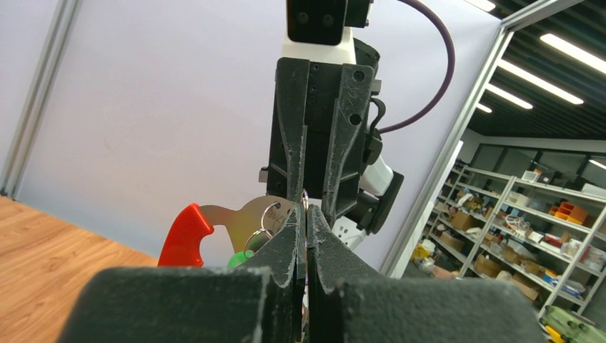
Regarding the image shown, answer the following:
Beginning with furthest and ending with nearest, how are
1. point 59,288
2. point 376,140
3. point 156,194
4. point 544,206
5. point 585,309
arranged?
point 544,206, point 585,309, point 156,194, point 59,288, point 376,140

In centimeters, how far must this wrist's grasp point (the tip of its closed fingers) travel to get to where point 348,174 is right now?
8.2

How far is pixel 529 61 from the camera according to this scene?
327.4 centimetres

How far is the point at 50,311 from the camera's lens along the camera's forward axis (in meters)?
0.513

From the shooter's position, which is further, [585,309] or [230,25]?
[585,309]

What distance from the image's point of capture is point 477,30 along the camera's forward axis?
792mm

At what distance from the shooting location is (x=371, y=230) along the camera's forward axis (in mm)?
570

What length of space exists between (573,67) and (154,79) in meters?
3.875

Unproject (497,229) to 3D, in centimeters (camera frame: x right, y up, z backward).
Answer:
(285.9, -83.9, -465.0)

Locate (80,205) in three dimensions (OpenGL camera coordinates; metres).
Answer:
(-0.620, -0.084, -0.830)

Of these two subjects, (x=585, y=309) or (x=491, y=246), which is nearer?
(x=585, y=309)

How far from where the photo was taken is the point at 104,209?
83.4cm

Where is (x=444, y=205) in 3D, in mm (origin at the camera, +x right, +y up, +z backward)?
(2631, -599, -5946)

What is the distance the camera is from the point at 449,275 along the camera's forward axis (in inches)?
179.91

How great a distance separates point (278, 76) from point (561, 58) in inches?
153.58

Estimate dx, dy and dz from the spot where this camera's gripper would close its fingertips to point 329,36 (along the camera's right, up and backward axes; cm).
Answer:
(1.6, 11.9, -7.7)

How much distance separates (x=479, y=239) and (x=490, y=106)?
2.061 metres

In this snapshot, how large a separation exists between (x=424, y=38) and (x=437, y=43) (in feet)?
0.123

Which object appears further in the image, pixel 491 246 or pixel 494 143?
pixel 494 143

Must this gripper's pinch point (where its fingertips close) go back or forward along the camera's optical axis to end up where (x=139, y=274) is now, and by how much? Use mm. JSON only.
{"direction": "back", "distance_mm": 117}

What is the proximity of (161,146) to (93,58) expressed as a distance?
27.6 centimetres

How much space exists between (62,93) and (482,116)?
578.8cm

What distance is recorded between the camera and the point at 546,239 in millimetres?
4017

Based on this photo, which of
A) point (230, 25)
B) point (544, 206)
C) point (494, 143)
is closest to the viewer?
point (230, 25)

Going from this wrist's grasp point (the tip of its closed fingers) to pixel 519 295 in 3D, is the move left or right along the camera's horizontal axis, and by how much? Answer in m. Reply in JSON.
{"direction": "right", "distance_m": 0.023}

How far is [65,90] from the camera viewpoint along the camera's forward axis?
0.788 meters

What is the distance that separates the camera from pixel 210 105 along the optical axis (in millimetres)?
804
